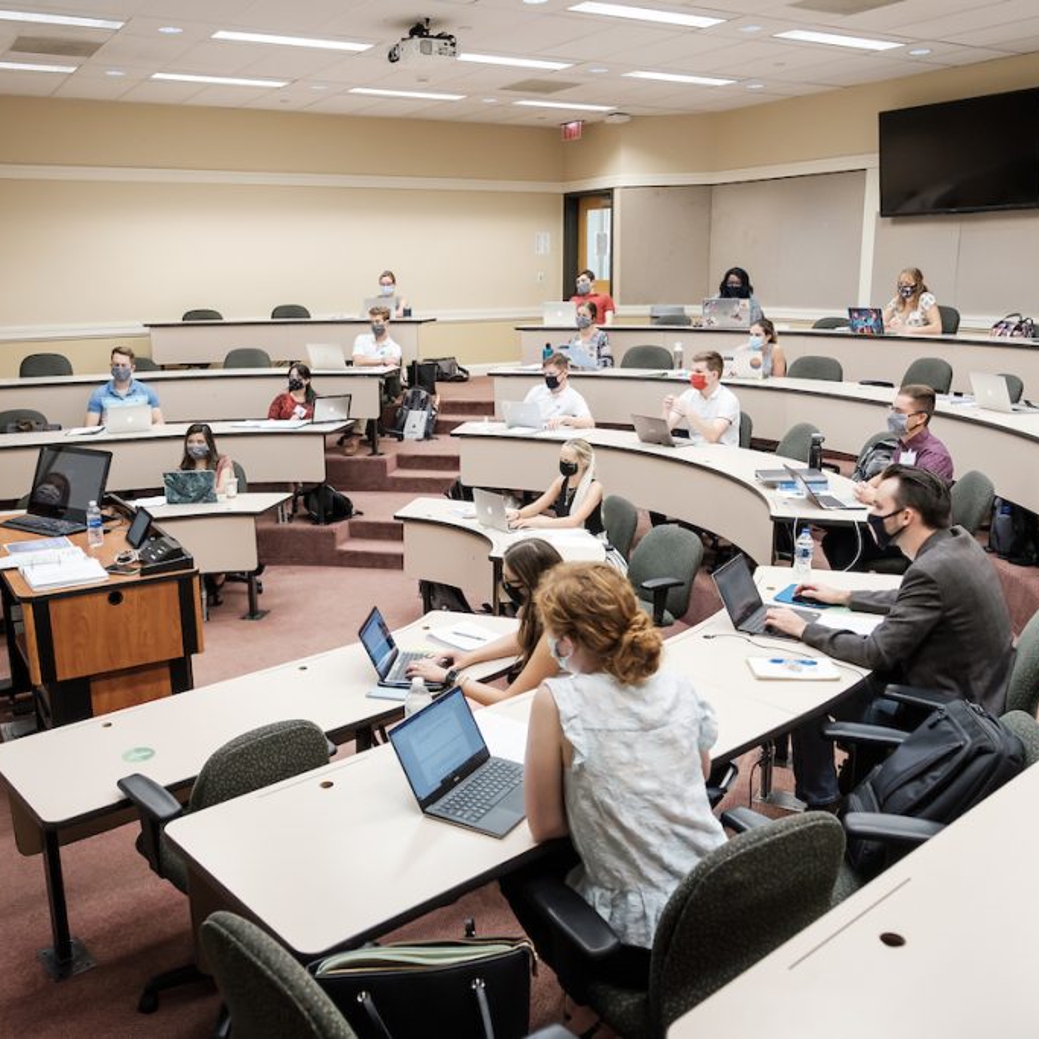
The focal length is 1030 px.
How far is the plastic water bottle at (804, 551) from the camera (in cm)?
484.0
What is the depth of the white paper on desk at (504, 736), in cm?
300.1
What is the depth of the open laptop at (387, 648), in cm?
362.1
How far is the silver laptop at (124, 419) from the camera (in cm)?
790.2
